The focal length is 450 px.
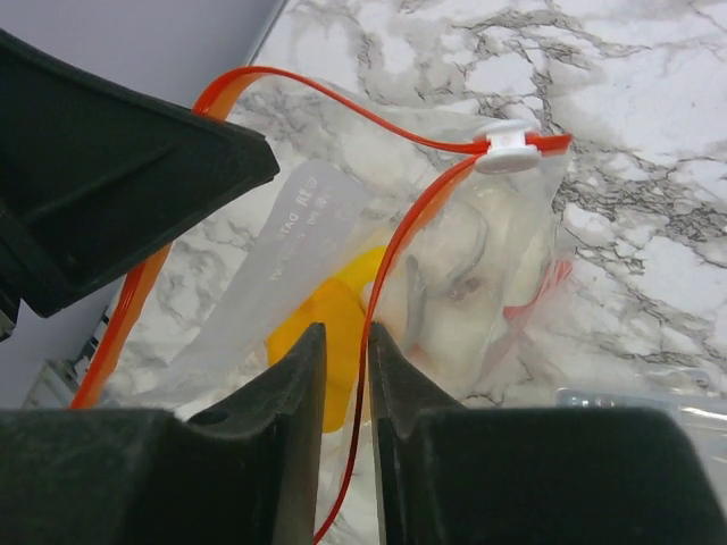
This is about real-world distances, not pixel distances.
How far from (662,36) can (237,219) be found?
15.34 inches

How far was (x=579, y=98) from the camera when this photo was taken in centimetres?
33.9

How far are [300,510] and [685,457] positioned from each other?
0.220 ft

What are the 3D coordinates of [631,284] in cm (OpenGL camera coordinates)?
(18.0, -0.6, -30.1)

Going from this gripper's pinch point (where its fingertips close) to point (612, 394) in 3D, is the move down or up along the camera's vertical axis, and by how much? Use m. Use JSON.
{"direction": "down", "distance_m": 0.059}

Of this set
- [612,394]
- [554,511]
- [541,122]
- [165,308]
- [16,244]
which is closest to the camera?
[554,511]

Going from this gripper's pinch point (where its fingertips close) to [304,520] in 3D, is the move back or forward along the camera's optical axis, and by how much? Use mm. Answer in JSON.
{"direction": "back", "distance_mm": 63}

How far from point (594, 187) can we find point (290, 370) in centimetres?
30.0

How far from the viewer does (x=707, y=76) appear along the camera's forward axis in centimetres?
30.7

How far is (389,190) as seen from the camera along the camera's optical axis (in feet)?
1.278

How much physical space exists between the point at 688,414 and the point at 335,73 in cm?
40.2

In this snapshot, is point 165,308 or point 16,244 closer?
point 16,244

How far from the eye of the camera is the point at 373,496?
1.125ft

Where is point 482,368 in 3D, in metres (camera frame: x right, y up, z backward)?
(0.085, -0.069, -0.329)

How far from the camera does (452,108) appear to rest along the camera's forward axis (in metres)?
0.380

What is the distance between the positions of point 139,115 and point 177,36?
41.5 cm

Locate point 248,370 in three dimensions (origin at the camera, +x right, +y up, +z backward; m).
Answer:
(-0.108, -0.087, -0.406)

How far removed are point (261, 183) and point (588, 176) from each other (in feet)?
0.868

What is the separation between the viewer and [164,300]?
472 millimetres

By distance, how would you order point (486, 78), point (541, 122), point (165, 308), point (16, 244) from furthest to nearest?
point (165, 308), point (486, 78), point (541, 122), point (16, 244)

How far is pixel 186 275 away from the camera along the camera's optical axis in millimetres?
466

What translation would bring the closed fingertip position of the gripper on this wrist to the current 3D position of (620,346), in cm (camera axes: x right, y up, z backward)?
(17.6, -2.9, -14.7)

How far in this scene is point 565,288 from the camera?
31.7 cm

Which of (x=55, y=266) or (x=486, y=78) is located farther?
(x=486, y=78)

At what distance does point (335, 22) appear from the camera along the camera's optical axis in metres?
0.452

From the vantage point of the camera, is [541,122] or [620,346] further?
[541,122]

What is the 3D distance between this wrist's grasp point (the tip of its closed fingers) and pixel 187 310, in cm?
35.4
